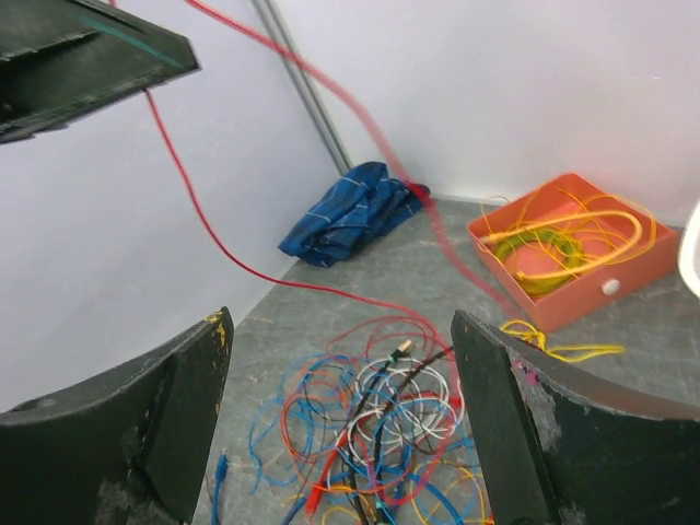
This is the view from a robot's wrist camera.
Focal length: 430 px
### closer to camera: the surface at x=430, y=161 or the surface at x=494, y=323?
The surface at x=494, y=323.

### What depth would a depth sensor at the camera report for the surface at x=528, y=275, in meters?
Approximately 0.612 metres.

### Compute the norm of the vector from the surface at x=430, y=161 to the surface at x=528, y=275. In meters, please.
Approximately 0.323 metres.

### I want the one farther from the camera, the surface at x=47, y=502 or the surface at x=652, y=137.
The surface at x=652, y=137.

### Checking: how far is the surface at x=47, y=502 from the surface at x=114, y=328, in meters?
Approximately 0.777 metres.

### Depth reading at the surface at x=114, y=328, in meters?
Approximately 0.741 metres.

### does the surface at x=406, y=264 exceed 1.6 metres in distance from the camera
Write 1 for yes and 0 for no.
0

